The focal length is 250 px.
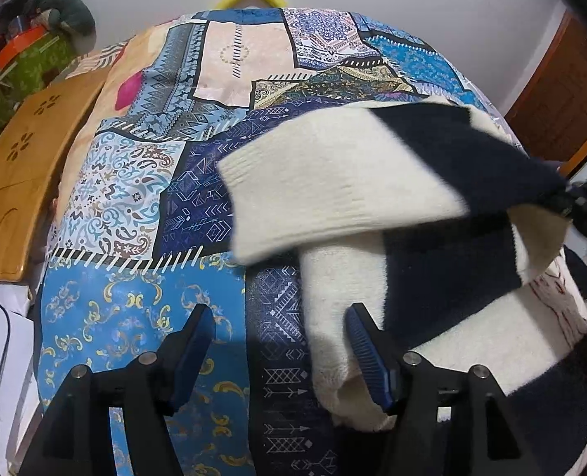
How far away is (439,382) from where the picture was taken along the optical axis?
0.064 m

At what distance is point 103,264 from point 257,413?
0.154 meters

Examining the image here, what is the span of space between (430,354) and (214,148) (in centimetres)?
22.5

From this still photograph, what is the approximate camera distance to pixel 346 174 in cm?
12.5

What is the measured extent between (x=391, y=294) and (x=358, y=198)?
0.170 ft

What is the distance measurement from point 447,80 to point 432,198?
0.540 m

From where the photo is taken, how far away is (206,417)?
105 mm

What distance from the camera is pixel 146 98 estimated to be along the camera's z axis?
0.911ft

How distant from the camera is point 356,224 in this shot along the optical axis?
0.391ft

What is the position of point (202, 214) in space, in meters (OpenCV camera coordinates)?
(-0.065, -0.017, 0.174)

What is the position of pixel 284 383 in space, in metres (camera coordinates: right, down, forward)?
(-0.004, 0.073, 0.112)

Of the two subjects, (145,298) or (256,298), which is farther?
(145,298)

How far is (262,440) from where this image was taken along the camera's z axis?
9.5cm

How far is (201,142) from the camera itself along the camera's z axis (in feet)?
0.764

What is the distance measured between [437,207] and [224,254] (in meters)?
0.122

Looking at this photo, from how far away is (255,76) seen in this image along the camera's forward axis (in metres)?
0.366

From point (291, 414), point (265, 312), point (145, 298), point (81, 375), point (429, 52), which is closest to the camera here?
point (81, 375)

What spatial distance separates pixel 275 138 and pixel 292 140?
1.2 centimetres

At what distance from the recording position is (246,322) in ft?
0.420

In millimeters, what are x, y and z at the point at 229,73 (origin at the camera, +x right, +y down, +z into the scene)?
(-102, -275, 350)

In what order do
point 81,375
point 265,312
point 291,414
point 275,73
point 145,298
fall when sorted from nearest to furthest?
point 81,375, point 291,414, point 265,312, point 145,298, point 275,73

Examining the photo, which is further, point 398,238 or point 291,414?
point 398,238

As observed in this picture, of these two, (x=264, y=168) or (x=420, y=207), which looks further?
(x=264, y=168)
